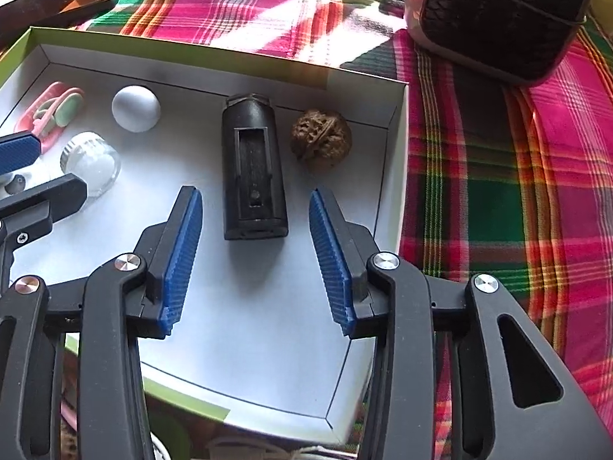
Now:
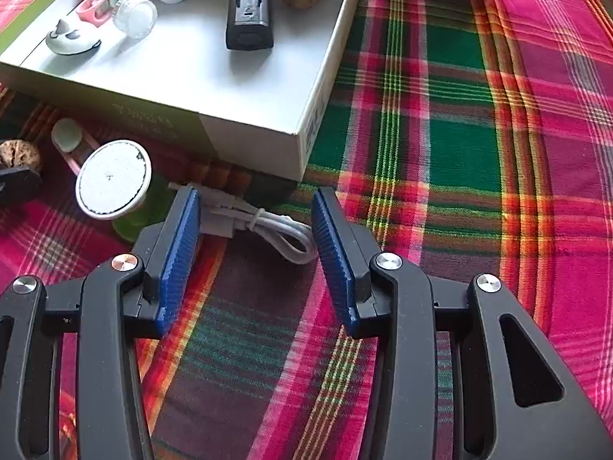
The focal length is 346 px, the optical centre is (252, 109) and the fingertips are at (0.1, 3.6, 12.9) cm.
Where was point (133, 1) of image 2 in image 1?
[89, 148]
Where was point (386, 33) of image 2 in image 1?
[423, 199]
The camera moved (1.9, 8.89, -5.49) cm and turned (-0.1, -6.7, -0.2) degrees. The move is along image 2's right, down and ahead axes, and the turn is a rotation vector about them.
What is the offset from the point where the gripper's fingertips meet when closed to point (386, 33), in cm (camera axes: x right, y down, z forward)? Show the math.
In image 1: (423, 199)
Lens distortion: too large to triangulate
Depth by eye: about 19.1 cm
Right of the camera: about 7.9 cm
Down from the camera: about -4.5 cm
Offset = (right, down, depth) - fingertips = (7.9, -4.5, 19.1) - (0.1, 3.6, 12.9) = (7.8, -8.1, 6.2) cm
Between the fingers? no
